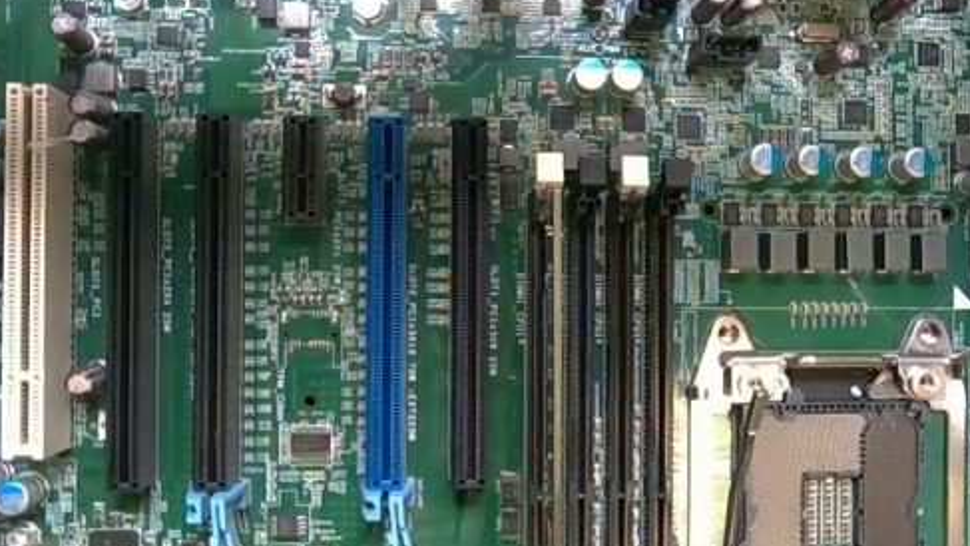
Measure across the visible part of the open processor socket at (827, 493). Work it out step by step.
Actual span ≈ 8.1 cm
Opposite edges: (678, 493), (967, 493)
Apparent span = 967 - 678 = 289 px
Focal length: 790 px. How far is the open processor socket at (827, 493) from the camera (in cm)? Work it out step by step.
Depth = focal length * actual span / apparent span = 790 * 8.1 / 289 = 22.1 cm
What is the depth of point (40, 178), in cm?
17.9
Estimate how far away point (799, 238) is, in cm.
20.4
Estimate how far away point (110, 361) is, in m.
0.19
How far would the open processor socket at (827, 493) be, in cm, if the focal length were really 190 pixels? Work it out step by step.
Depth = focal length * actual span / apparent span = 190 * 8.1 / 289 = 5.3 cm
